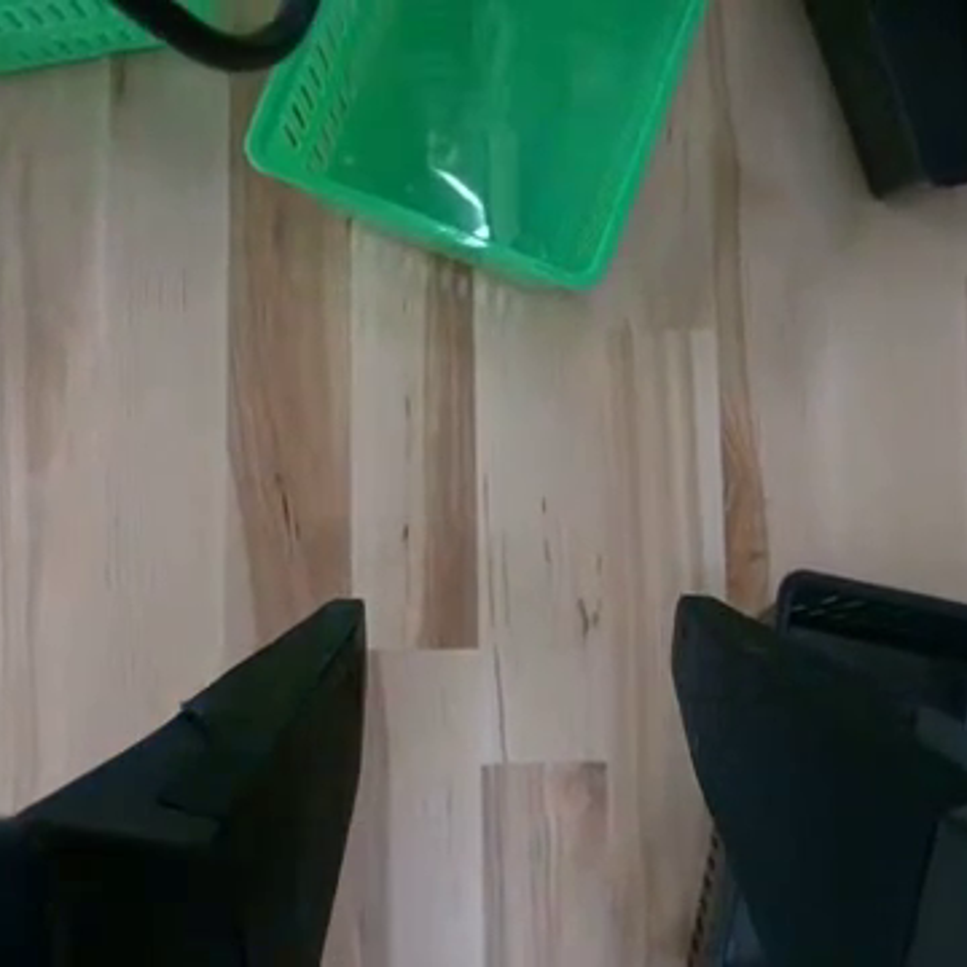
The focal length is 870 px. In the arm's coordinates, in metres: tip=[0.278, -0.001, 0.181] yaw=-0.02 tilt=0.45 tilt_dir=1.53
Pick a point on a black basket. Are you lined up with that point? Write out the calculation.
Black basket: at (957, 683)
Where the gripper would land: (476, 605)
Gap right in the picture: about 0.170 m
Gap up in the picture: about -0.029 m
Picture right, in the arm's axes = (cos(yaw), sin(yaw)) = (cos(-0.02), sin(-0.02)) = (1.000, -0.020)
Picture up, in the arm's axes = (-sin(yaw), cos(yaw)) = (0.020, 1.000)
Move = gap right * picture right + gap up * picture up = 0.170 * (1.000, -0.020) + (-0.029) * (0.020, 1.000) = (0.169, -0.032) m
New position = tip + move = (0.278, -0.001) + (0.169, -0.032) = (0.447, -0.033) m
Length of the move = sqrt(0.169^2 + (-0.032)^2) = 0.172 m
Lined up (within 0.02 m)? 0.172 >= 0.02, so no
